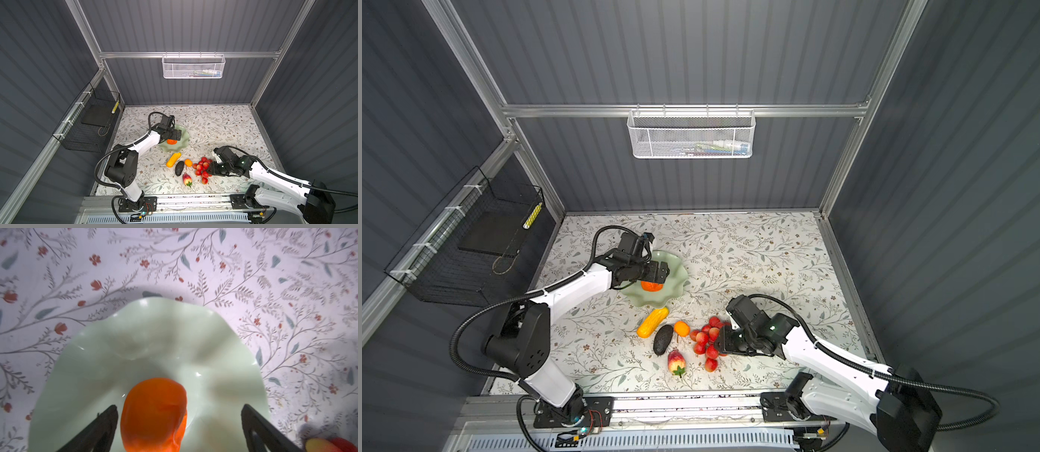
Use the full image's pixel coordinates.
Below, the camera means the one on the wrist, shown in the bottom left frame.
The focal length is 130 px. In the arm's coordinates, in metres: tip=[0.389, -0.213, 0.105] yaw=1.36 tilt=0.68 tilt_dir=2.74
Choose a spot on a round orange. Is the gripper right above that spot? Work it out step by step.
Round orange: pixel (153, 411)
Spot straight below the gripper: (174, 402)
Gap right in the image ≈ -0.019 m
Gap up in the image ≈ -0.005 m
Image right, in the arm's axes = (cos(yaw), sin(yaw)) = (cos(1.36), sin(1.36)) = (0.209, 0.978)
Image up, in the arm's axes = (-sin(yaw), cos(yaw)) = (-0.978, 0.209)
Move = gap right * image right + gap up * image up = -0.019 * (0.209, 0.978) + (-0.005) * (-0.978, 0.209) = (0.001, -0.020) m
New position = tip + move = (0.389, -0.213) + (0.001, -0.020) = (0.390, -0.233) m
Distance to move = sqrt(0.001^2 + (-0.020)^2) = 0.02002 m
Lined up (within 0.02 m)? 0.02002 >= 0.02, so no
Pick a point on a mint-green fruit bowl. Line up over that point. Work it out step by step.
Mint-green fruit bowl: pixel (155, 336)
Spot straight below the gripper: (174, 402)
Gap right in the image ≈ -0.020 m
Gap up in the image ≈ 0.066 m
Image right, in the arm's axes = (cos(yaw), sin(yaw)) = (cos(1.36), sin(1.36)) = (0.209, 0.978)
Image up, in the arm's axes = (-sin(yaw), cos(yaw)) = (-0.978, 0.209)
Move = gap right * image right + gap up * image up = -0.020 * (0.209, 0.978) + 0.066 * (-0.978, 0.209) = (-0.069, -0.006) m
New position = tip + move = (0.389, -0.213) + (-0.069, -0.006) = (0.320, -0.219) m
Distance to move = sqrt((-0.069)^2 + (-0.006)^2) = 0.069 m
Lined up before the move (within 0.02 m)? 0.069 >= 0.02, so no
